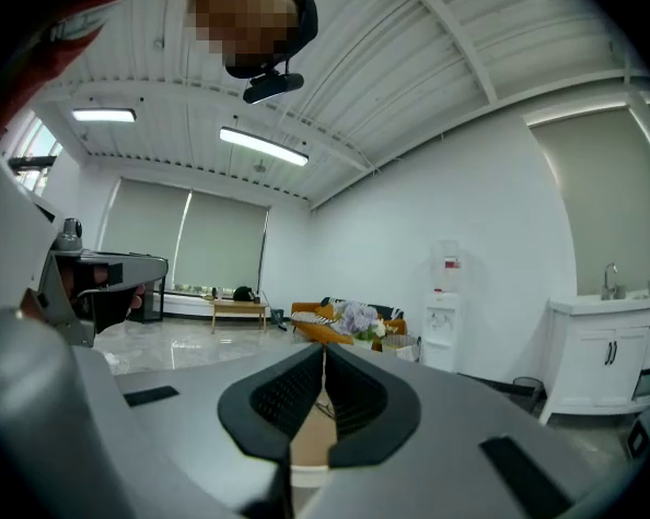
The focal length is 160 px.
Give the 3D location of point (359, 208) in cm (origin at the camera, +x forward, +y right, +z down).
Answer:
(267.5, 57.3, -86.3)

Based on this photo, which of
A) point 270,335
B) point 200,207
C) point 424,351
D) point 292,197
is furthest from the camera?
point 292,197

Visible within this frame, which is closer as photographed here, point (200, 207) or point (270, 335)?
point (270, 335)

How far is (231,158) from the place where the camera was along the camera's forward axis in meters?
2.475

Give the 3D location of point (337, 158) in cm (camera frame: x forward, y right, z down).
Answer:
(247.0, 20.1, -164.3)

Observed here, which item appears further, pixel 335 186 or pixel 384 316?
pixel 335 186

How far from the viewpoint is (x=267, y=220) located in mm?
3537

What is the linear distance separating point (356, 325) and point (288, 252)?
3349mm

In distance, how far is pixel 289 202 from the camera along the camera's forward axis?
3.718 meters

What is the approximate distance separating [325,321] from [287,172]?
2701 mm

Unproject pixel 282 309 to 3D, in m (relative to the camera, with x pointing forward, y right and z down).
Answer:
(3.331, -0.887, 1.054)

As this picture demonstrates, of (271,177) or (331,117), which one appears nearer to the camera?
(331,117)

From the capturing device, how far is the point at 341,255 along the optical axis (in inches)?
113.23

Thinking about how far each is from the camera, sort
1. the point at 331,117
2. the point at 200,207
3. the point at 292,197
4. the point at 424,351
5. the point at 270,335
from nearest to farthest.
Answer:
the point at 424,351 < the point at 331,117 < the point at 270,335 < the point at 200,207 < the point at 292,197

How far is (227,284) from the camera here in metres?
3.095

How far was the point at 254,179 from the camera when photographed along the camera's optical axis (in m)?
3.140

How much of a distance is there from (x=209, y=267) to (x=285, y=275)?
1591 millimetres

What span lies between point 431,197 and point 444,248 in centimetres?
76.0

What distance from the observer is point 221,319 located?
110.38 inches

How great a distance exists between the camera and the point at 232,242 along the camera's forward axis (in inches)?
126.32

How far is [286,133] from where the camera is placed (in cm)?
198.3

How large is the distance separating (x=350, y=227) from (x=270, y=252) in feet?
5.937

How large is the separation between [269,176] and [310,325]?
2.855 metres
